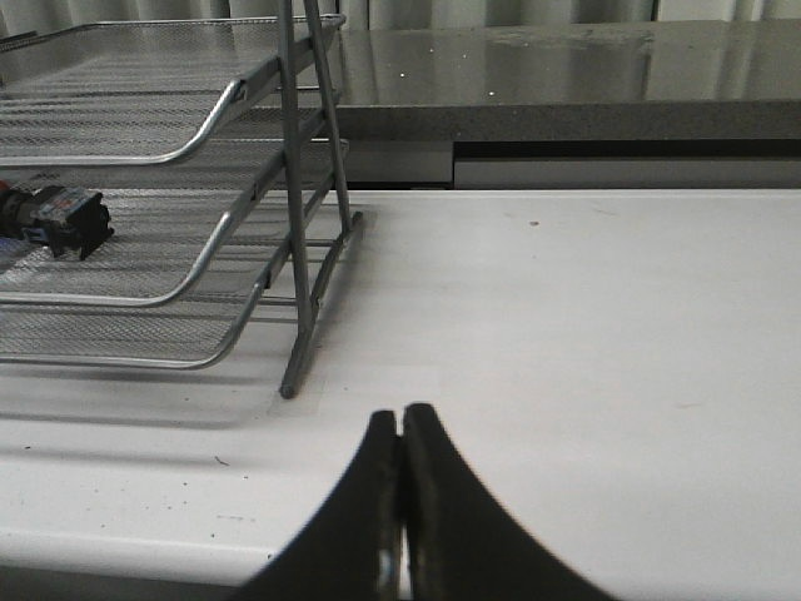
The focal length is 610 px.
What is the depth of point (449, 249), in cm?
55.9
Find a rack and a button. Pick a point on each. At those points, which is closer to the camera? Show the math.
Rack: pixel (294, 213), depth: about 41.1 cm
Button: pixel (56, 219), depth: about 34.3 cm
Comparison: 34.3 < 41.1
Closer to the camera: button
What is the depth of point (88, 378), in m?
0.415
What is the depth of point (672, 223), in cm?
58.4
